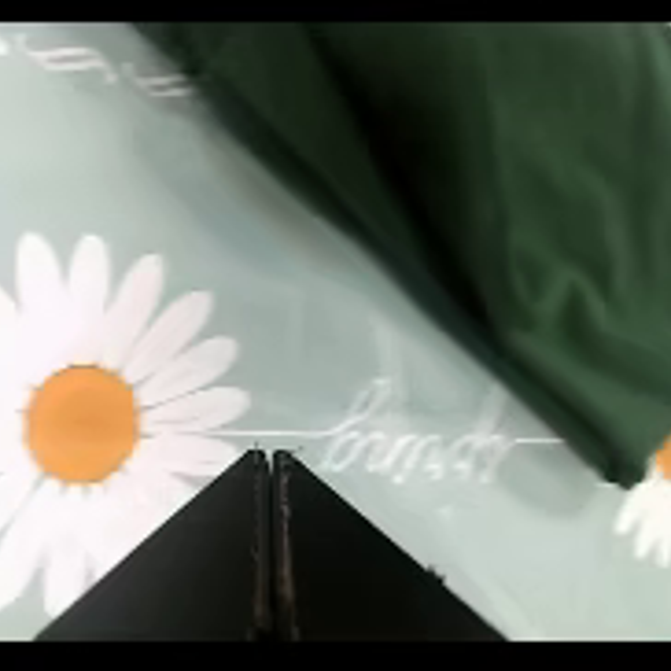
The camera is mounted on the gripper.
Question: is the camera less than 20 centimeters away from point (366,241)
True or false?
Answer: False

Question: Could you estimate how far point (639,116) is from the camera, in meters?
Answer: Around 0.427 meters

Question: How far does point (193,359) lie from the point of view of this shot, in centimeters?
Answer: Around 29.3 centimeters

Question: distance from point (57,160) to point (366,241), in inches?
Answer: Around 4.8 inches

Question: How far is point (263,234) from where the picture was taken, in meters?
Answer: Around 0.310 meters

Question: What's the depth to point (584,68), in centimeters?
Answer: Around 40.6 centimeters

